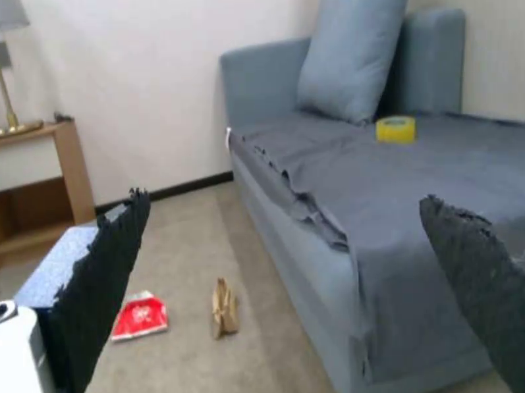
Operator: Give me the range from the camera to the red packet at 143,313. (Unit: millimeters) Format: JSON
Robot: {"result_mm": 990}
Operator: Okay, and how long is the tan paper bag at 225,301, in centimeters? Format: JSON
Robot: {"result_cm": 16.3}
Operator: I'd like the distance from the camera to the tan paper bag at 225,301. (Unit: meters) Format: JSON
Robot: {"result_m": 0.982}
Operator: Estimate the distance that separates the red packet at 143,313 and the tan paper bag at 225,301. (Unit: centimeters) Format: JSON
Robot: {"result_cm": 25.6}
